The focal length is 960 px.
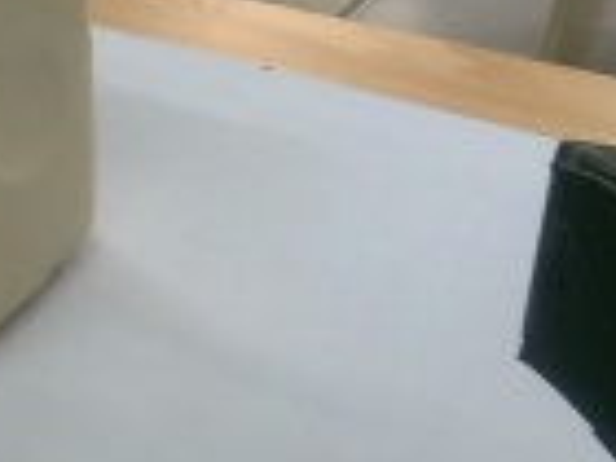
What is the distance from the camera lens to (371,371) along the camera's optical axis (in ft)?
0.811

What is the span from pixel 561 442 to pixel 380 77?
22.2 centimetres

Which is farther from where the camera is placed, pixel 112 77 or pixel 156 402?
pixel 112 77

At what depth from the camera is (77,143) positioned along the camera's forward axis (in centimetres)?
23.9

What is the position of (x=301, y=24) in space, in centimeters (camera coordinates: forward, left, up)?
(46.2, 0.5, 9.8)

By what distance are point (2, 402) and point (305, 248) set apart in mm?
102

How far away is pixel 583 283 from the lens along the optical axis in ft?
0.348

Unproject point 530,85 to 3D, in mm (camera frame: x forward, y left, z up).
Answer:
(430, -89, 61)

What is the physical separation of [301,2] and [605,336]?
213.6 centimetres

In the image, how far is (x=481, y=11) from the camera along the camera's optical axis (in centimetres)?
219.4

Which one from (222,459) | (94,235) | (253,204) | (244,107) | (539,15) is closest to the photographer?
(222,459)

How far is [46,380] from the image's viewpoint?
0.231 m

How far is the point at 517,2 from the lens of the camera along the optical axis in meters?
2.248

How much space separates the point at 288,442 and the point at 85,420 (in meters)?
0.047

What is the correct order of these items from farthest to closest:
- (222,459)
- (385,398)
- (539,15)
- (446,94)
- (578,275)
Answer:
(539,15), (446,94), (385,398), (222,459), (578,275)

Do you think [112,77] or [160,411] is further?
[112,77]

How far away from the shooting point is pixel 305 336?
0.256 m

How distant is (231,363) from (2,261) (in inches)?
2.49

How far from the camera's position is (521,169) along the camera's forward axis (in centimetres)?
33.3

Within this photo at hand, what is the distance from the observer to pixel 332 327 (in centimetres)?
26.0

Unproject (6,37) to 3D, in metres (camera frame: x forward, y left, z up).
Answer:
(0.196, 0.064, 0.042)

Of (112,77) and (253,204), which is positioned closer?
(253,204)

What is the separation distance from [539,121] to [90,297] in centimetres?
21.7
